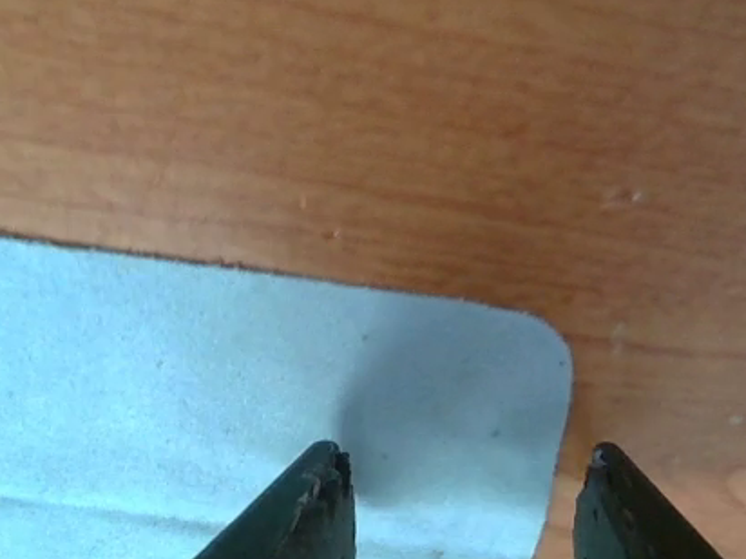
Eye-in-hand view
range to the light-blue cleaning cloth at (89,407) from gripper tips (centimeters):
5.2
